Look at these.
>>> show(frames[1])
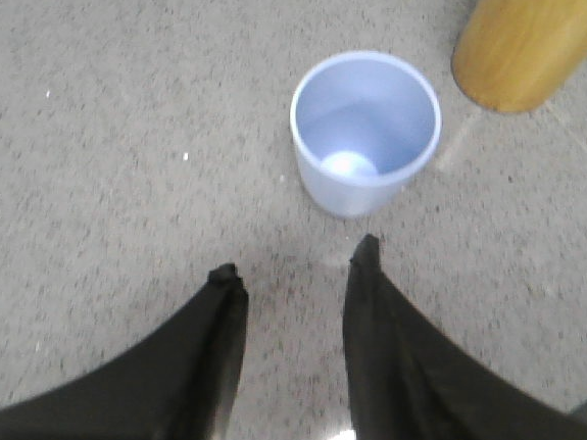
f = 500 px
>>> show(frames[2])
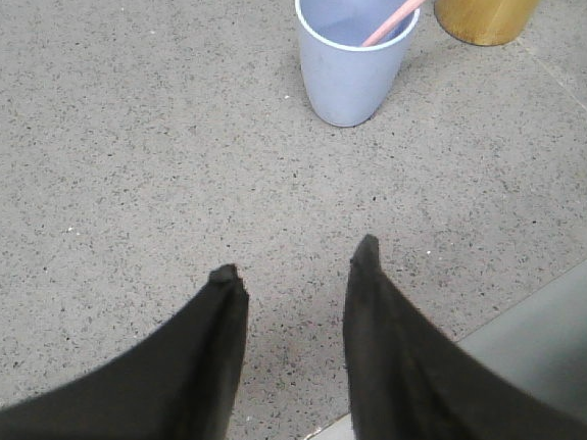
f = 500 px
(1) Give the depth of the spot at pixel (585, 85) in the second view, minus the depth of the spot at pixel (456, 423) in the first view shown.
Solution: 343 millimeters
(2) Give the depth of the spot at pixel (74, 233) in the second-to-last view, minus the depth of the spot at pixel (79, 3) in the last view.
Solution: -98 millimeters
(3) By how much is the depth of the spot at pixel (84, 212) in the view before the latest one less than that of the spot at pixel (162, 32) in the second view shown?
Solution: 79 millimeters
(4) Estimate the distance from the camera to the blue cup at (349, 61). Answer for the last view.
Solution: 301 millimeters
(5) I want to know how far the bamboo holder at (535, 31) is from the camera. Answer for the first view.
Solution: 291 millimeters
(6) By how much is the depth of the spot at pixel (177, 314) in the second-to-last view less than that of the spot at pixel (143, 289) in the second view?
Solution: 253 millimeters
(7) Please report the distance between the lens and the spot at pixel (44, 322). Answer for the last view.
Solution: 338 millimeters
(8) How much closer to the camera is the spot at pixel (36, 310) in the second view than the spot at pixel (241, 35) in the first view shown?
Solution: 59 millimeters
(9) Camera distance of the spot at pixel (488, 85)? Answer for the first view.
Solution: 352 millimeters
